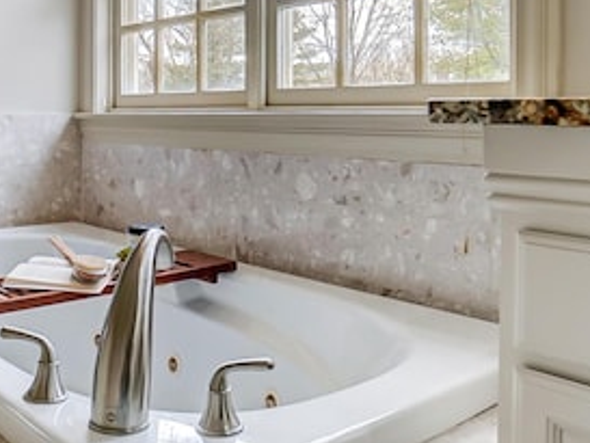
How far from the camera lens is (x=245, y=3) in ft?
7.68

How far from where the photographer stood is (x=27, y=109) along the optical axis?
2.86 m

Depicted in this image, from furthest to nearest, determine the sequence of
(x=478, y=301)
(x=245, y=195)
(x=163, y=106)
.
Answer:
(x=163, y=106) → (x=245, y=195) → (x=478, y=301)

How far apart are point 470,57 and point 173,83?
124 centimetres

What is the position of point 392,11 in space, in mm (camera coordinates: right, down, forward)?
(238, -522, 1966)

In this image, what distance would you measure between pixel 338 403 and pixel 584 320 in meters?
0.40

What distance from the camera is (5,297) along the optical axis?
1.69 meters

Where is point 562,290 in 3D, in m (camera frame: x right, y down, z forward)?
(0.31, 0.08, 0.91)

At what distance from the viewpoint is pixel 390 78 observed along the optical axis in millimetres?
1987

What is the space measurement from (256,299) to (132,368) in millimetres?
950

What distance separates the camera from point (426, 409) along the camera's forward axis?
1.17m

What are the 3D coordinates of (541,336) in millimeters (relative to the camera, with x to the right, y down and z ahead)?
(292, 138, 933)

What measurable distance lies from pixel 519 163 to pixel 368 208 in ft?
3.24

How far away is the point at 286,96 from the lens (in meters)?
2.23

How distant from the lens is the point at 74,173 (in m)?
3.02

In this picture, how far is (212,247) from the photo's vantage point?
237 cm

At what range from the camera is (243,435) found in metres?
1.01

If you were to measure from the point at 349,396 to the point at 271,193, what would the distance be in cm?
107

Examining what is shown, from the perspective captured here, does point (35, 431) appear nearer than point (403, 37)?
Yes

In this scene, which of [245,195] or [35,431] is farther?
[245,195]

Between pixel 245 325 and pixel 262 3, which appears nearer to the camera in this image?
pixel 245 325

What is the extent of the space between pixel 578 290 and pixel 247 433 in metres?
0.46

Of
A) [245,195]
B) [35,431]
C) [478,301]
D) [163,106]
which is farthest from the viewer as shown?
[163,106]
